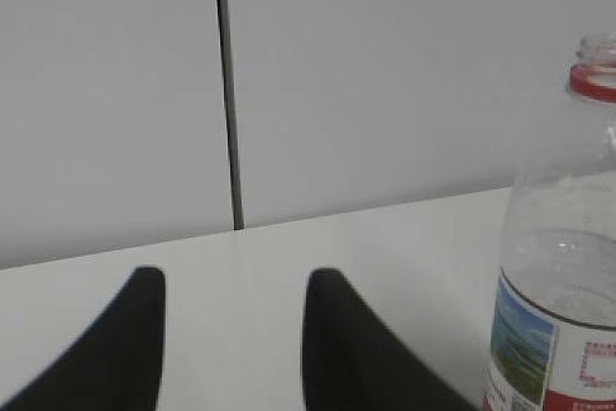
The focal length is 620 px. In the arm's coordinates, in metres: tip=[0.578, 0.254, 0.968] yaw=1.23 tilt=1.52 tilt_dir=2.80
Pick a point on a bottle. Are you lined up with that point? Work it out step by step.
Bottle: pixel (566, 305)
Going straight down, the gripper lands: below the image
Gap right in the image ~ 0.116 m
Gap up in the image ~ 0.090 m
Image right, in the arm's axes = (cos(yaw), sin(yaw)) = (cos(1.23), sin(1.23)) = (0.334, 0.942)
Image up, in the arm's axes = (-sin(yaw), cos(yaw)) = (-0.942, 0.334)
Move = gap right * image right + gap up * image up = 0.116 * (0.334, 0.942) + 0.090 * (-0.942, 0.334) = (-0.046, 0.139) m
Target = tip + move = (0.578, 0.254) + (-0.046, 0.139) = (0.532, 0.393) m
Distance to move = sqrt((-0.046)**2 + 0.139**2) = 0.146 m
Lined up (within 0.02 m)? 0.146 >= 0.02, so no
